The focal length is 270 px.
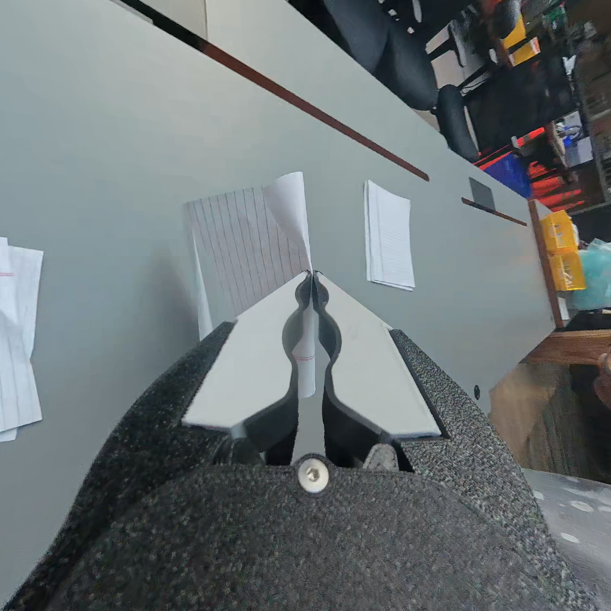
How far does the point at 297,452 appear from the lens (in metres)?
0.312

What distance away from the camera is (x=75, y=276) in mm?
210

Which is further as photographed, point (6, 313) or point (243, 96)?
point (243, 96)

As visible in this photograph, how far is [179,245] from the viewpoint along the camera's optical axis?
0.263 meters

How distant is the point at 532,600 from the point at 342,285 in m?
0.371

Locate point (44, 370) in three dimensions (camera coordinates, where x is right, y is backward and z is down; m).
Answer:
(-0.184, -0.193, 0.045)

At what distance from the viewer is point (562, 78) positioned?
171.3 centimetres

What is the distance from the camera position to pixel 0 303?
0.600 ft

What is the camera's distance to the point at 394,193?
53.7 centimetres

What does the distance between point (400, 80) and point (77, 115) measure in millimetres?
1593

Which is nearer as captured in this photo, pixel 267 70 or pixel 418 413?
pixel 418 413

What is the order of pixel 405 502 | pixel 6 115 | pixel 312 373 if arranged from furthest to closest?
1. pixel 6 115
2. pixel 312 373
3. pixel 405 502

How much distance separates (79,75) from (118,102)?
2.9cm

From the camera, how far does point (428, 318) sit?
0.553 meters

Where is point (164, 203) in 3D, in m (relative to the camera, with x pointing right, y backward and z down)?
(-0.135, -0.259, -0.098)

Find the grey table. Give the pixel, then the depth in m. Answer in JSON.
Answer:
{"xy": [92, 138], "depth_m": 0.230}

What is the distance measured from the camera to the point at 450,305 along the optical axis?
2.065 ft

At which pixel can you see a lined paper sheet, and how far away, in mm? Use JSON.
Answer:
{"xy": [245, 238], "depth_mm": 167}

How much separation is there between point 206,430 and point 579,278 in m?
2.270
